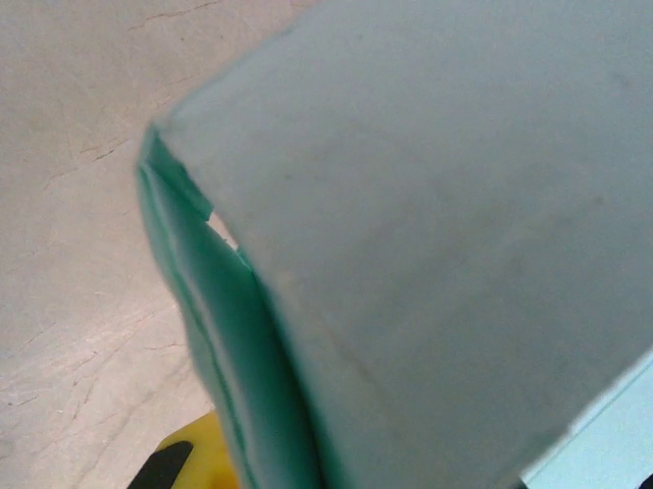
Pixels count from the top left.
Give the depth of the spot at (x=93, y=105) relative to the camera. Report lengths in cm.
16.7
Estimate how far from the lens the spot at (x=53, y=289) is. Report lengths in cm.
17.5
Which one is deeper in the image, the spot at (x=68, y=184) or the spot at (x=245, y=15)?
spot at (x=245, y=15)
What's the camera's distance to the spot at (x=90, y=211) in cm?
17.7
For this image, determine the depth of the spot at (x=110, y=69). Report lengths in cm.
16.8
